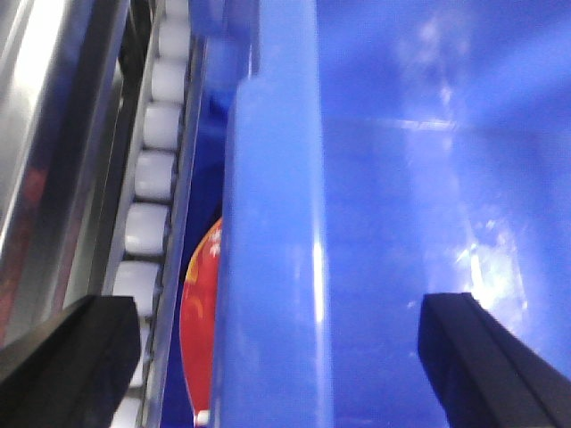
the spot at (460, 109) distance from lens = 30.2 centimeters
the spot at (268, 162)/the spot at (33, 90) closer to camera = the spot at (268, 162)
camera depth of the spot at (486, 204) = 30.4 centimeters
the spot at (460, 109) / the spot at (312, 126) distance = 23.5 centimeters
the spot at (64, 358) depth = 8.5 centimeters
